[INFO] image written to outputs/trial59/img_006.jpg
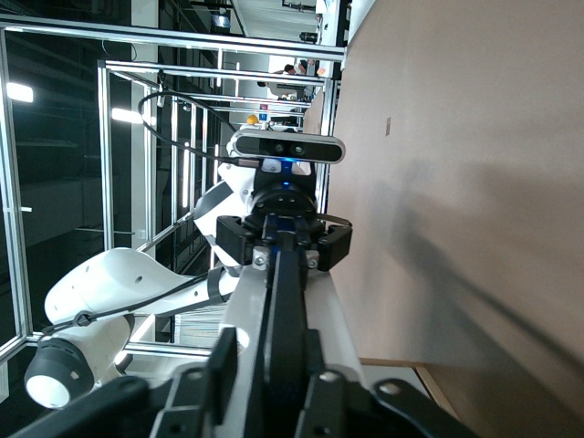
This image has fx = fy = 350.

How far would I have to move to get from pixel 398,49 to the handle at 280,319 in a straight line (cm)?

55.6 cm

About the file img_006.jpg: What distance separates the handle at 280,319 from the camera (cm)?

14.3 cm

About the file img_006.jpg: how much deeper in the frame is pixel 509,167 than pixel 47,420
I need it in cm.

16.8 cm

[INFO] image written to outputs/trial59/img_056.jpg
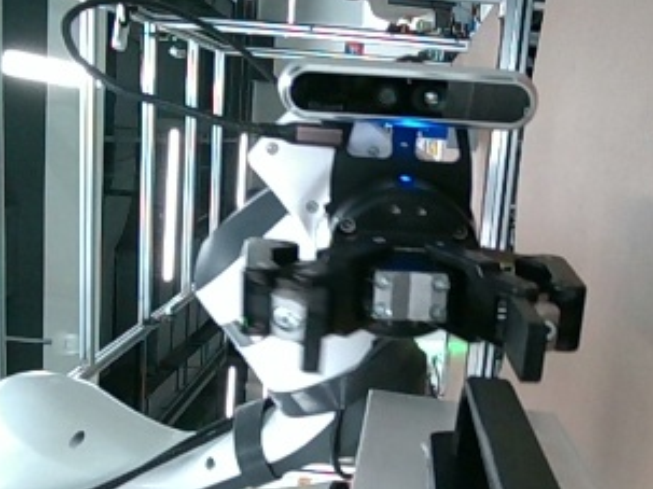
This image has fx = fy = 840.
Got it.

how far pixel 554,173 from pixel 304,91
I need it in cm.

68.2 cm

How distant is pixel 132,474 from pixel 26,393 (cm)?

9.7 cm

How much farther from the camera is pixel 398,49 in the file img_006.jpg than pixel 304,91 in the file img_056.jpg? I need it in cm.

18.8 cm

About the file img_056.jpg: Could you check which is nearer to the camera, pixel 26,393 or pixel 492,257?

pixel 492,257

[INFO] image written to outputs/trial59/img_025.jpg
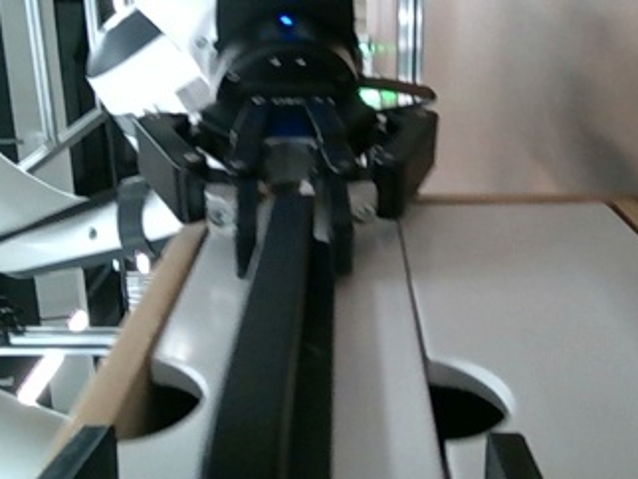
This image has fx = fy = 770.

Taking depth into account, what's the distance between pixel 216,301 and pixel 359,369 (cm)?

6.0 cm

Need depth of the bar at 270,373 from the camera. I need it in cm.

16.7 cm

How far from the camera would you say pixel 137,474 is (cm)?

17.7 cm

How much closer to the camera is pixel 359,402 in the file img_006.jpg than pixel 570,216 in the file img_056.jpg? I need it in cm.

77.1 cm

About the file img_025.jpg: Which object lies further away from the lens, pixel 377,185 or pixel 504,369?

pixel 377,185

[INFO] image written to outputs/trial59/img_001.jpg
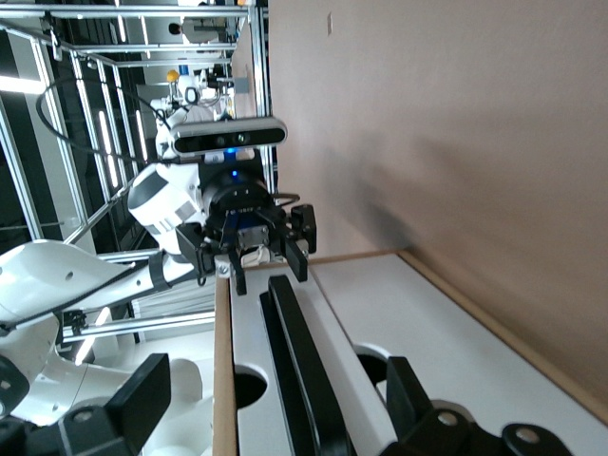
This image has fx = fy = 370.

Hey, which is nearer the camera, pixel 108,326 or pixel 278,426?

pixel 278,426

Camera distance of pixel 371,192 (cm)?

48.5 cm

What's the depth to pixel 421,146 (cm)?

35.2 cm

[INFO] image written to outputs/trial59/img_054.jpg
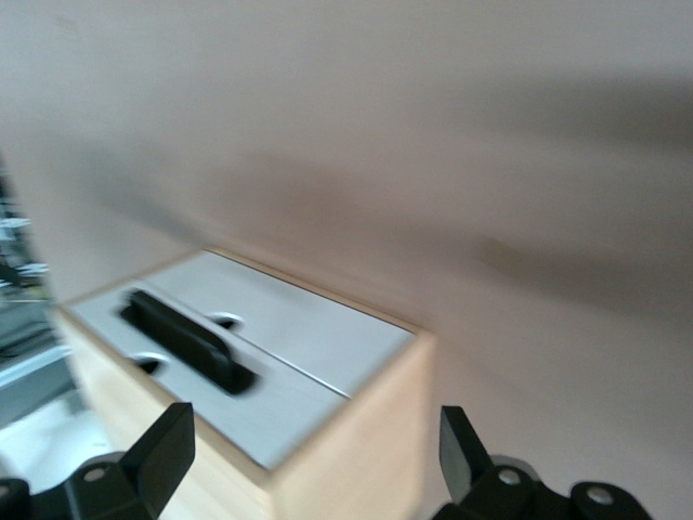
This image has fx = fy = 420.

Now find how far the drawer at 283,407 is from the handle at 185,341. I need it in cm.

10.7 cm

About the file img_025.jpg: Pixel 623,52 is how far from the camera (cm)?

36.4 cm

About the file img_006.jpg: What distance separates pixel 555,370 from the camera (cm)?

20.7 cm

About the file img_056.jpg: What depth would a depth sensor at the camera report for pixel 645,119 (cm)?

63.2 cm

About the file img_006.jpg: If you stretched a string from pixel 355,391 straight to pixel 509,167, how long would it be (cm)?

22.6 cm

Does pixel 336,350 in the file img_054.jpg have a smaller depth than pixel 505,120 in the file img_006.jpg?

no

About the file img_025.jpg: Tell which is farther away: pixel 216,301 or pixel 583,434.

pixel 216,301

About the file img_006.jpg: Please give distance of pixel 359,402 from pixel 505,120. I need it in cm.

25.6 cm

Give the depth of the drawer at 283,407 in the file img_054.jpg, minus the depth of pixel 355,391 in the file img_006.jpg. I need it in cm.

19.5 cm

